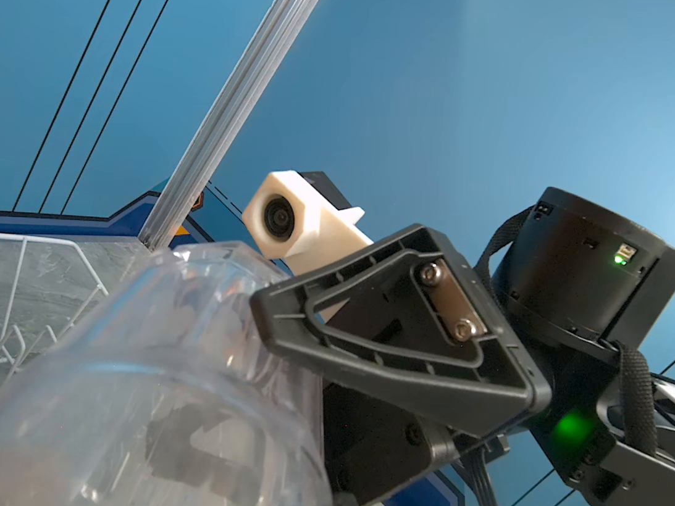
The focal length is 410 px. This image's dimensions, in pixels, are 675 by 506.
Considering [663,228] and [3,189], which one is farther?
[663,228]

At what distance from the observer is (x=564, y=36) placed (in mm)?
608

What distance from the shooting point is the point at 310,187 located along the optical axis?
20.2cm

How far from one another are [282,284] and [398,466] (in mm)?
85

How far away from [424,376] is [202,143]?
0.734m

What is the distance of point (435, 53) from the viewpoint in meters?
0.660

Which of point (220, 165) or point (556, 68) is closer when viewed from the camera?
point (556, 68)

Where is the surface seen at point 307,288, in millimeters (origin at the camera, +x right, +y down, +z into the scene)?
(-9, 9, 113)

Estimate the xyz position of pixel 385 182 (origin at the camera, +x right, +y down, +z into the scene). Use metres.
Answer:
(0.075, -0.106, 0.692)

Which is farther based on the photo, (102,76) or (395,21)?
(395,21)

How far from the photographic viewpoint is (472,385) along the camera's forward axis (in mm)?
112

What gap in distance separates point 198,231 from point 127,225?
5.01 inches

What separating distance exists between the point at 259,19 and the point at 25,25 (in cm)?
36.5

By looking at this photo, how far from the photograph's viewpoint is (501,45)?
63.2 cm

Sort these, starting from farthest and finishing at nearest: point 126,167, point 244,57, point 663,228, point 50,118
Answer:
point 244,57, point 126,167, point 663,228, point 50,118

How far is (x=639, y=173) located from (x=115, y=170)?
76.2 centimetres

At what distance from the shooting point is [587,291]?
7.54 inches

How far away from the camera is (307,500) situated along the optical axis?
0.078 meters

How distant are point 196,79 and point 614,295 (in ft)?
2.173

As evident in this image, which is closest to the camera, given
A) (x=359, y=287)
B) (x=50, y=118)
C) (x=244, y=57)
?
(x=359, y=287)

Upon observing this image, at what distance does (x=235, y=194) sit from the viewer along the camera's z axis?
2.540ft

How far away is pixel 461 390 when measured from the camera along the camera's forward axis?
0.363 feet

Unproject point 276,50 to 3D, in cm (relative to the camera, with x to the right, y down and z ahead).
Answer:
(-10.6, -31.8, 72.2)
